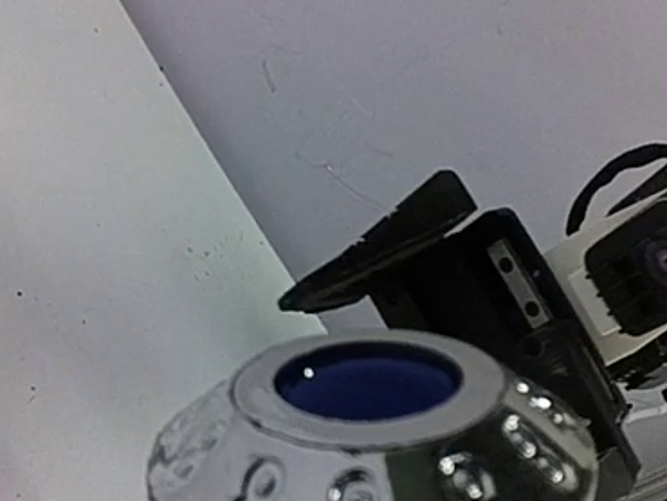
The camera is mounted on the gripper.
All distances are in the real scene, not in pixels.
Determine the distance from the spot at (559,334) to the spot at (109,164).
about 51.4 centimeters
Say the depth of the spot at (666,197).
about 17.6 centimeters
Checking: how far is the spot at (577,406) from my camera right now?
about 20.8 centimeters
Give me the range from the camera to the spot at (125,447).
about 44.5 centimeters
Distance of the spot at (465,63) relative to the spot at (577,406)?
about 55.9 centimeters
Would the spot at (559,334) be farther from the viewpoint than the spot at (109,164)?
no
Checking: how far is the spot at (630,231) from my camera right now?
about 18.7 centimeters
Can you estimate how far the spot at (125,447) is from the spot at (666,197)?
about 41.8 centimeters
